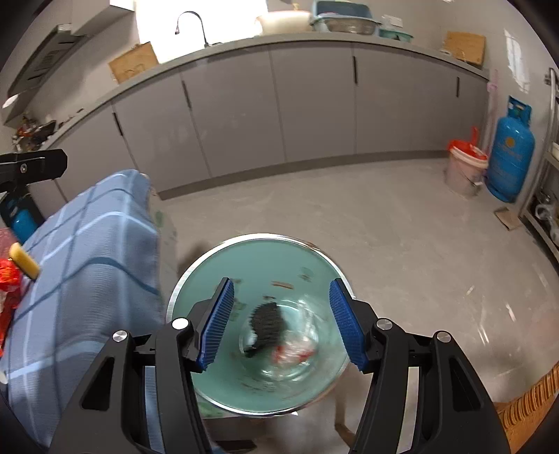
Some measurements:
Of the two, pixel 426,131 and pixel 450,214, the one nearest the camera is pixel 450,214.
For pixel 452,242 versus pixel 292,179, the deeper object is pixel 292,179.
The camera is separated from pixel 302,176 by 116.7 cm.
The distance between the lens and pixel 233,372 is 27.7 cm.
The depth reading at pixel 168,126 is 90.2 cm.
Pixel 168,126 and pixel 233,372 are 109.3 cm apart.
